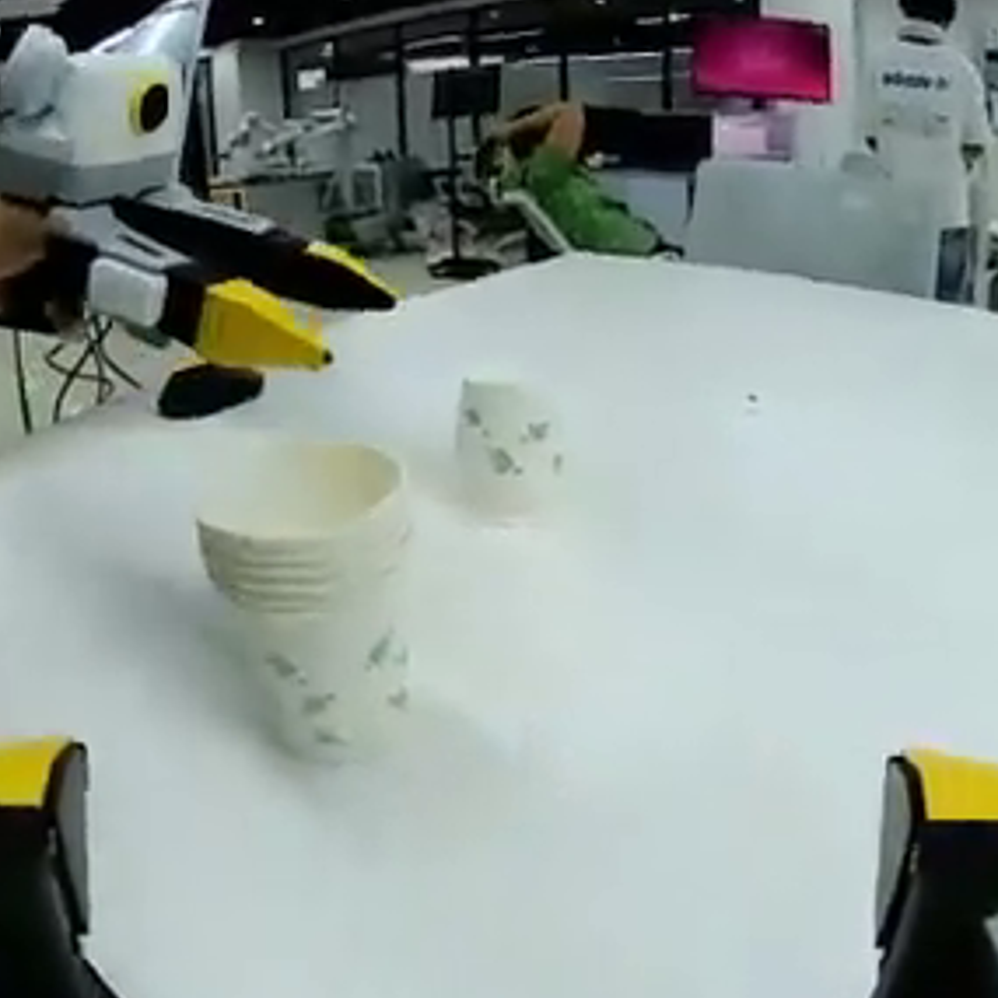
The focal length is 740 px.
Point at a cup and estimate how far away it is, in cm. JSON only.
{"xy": [513, 428], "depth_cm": 41.7}
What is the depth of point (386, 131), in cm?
548.2
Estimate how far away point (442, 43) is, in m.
5.41
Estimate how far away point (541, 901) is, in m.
0.20
